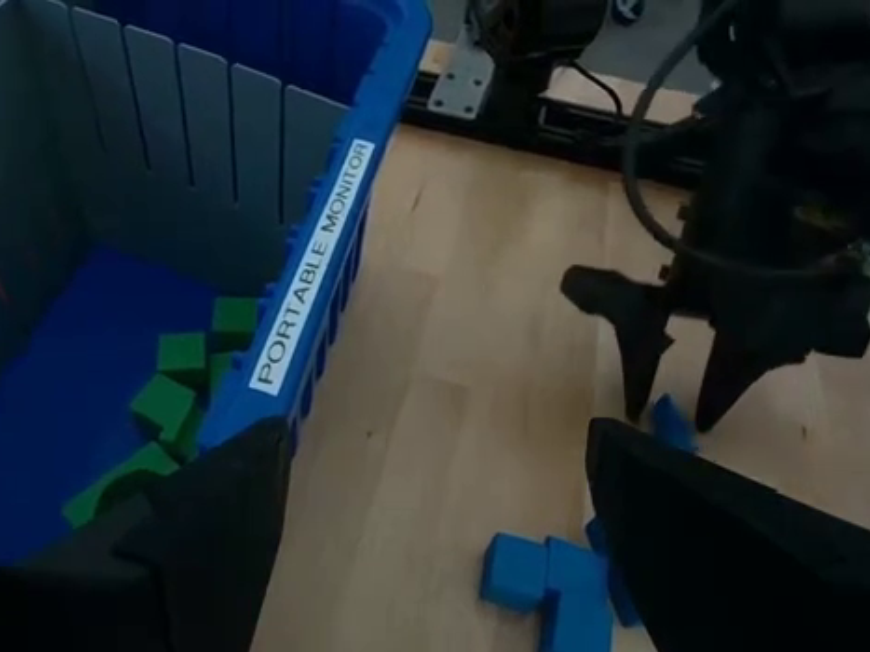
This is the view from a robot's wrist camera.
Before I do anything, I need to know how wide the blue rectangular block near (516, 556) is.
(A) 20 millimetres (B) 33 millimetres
(B)
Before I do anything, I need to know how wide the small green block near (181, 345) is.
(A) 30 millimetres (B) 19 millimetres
(A)
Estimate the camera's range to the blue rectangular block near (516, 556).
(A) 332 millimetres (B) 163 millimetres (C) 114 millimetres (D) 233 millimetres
(A)
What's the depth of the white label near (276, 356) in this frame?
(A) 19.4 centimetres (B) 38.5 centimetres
(A)
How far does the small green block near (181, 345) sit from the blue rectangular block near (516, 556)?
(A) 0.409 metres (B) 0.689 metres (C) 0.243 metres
(C)
